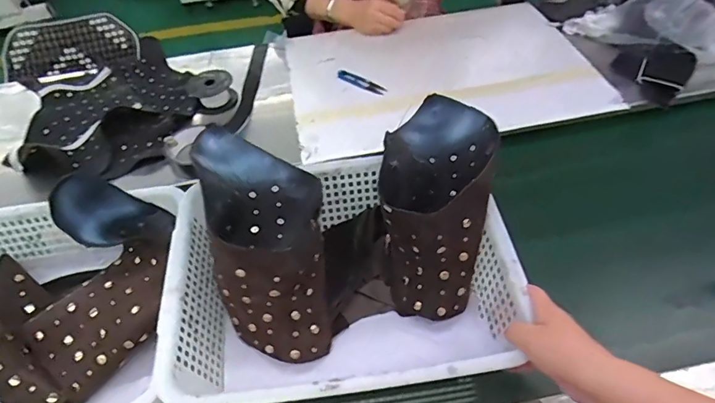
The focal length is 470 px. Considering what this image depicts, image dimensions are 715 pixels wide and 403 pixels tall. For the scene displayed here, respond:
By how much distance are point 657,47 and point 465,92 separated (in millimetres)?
348

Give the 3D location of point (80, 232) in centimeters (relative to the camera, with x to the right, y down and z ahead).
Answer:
(-34.0, 3.8, 57.5)

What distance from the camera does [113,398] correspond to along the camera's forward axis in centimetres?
55.7

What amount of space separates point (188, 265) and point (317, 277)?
0.154 m

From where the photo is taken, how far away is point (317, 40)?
0.983 meters

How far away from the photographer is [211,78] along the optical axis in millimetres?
861

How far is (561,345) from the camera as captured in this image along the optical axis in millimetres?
428

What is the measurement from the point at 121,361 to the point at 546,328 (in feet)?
1.551

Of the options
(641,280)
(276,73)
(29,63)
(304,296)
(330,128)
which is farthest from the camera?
(29,63)

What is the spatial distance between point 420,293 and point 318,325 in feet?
0.422

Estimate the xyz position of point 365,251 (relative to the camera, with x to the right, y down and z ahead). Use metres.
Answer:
(0.011, 0.068, 0.639)

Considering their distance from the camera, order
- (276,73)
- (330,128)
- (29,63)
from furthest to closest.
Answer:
(29,63), (276,73), (330,128)

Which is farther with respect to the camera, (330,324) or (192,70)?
(192,70)

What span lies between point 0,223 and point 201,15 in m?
2.162

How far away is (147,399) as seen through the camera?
0.456 meters

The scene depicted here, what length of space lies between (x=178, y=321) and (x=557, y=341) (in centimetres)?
38.6

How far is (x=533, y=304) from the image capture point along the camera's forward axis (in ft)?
1.559

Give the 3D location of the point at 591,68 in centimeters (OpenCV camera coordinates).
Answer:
(42.8, -24.3, 85.7)

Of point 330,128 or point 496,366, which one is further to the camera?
point 330,128

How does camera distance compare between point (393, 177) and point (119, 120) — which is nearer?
point (393, 177)

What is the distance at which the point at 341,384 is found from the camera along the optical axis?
45.0 cm

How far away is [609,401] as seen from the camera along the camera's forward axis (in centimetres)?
39.8

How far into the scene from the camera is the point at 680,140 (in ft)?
2.619
